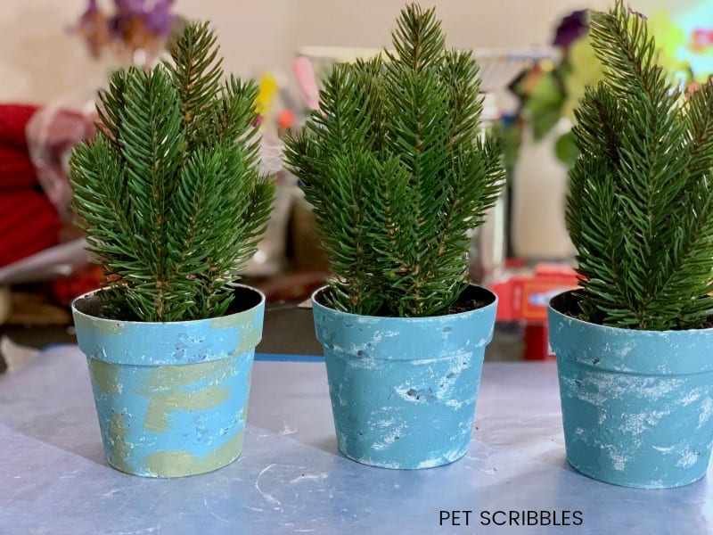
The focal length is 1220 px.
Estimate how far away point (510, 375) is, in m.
0.761
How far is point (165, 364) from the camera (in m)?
0.588
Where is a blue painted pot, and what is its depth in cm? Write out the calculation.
Position in the image: (170, 385)
Opposite edges: (95, 403), (250, 366)
Apparent size = √((250 - 95)² + (403 - 366)²) = 159 px
Actual size ≈ 7.8 cm
Distance from the camera = focal length · actual size / apparent size = 1220 · 7.8 / 159 = 59.8 cm
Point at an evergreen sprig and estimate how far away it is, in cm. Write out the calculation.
Position in the image: (172, 184)
Opposite edges: (161, 320), (188, 26)
Apparent size = √((188 - 161)² + (320 - 26)²) = 295 px
Actual size ≈ 13.9 cm
Distance from the camera = focal length · actual size / apparent size = 1220 · 13.9 / 295 = 57.5 cm
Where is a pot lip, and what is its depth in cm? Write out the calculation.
Position in the image: (162, 322)
Opposite edges: (73, 313), (264, 304)
Apparent size = √((264 - 73)² + (313 - 304)²) = 191 px
Actual size ≈ 9.9 cm
Distance from the camera = focal length · actual size / apparent size = 1220 · 9.9 / 191 = 63.2 cm
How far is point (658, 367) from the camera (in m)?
0.572
